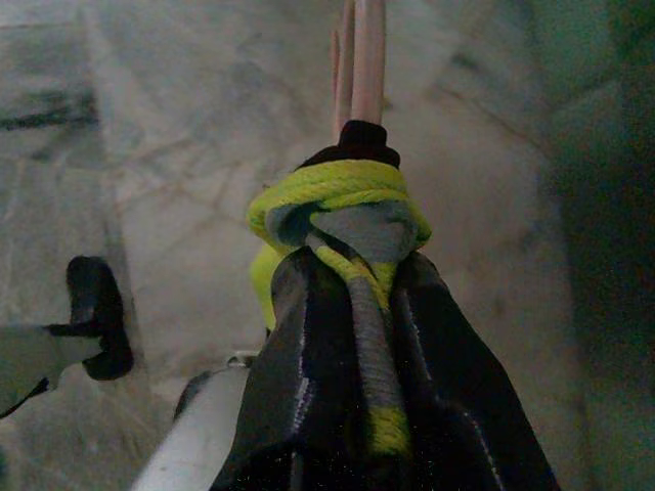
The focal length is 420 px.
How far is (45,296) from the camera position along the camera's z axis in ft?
2.184

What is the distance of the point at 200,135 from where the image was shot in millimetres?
669

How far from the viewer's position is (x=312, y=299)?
66mm

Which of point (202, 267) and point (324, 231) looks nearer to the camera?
point (324, 231)

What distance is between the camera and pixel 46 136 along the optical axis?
669 mm

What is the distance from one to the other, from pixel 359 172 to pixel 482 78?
687 mm

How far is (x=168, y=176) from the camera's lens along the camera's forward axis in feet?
2.194

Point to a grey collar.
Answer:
(368, 230)

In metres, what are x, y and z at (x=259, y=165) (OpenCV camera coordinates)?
(-0.110, -0.124, 0.669)

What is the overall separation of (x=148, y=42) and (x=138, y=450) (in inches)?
26.06

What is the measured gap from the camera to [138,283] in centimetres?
66.6

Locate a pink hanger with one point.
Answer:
[358, 61]

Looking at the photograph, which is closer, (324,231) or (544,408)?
(324,231)

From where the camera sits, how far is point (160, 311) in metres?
0.666

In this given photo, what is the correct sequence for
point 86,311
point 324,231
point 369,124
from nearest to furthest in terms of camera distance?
1. point 324,231
2. point 369,124
3. point 86,311

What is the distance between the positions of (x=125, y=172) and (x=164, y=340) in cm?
27.8

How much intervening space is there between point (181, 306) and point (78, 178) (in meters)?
0.267

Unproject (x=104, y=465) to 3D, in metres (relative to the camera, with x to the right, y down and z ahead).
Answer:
(-0.358, 0.360, 0.664)

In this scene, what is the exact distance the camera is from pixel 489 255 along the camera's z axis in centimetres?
68.3
